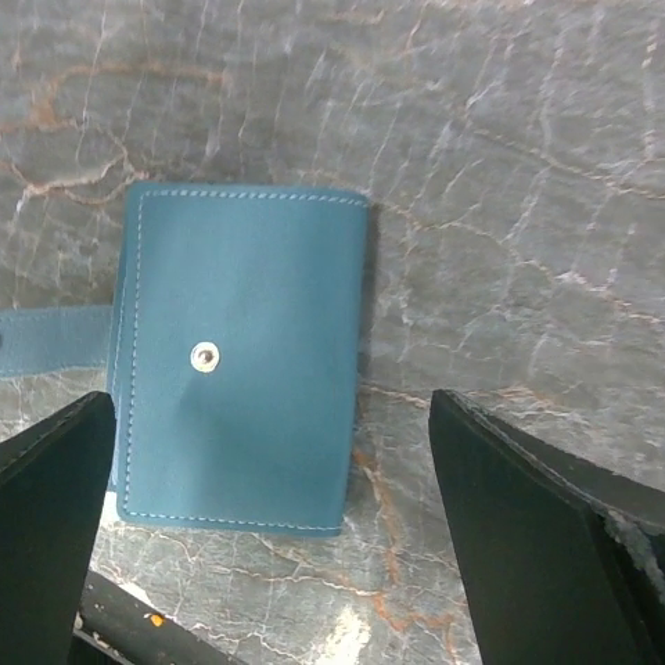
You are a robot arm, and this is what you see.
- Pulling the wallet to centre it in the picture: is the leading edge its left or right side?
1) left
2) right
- 2
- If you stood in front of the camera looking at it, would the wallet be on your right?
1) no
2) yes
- 2
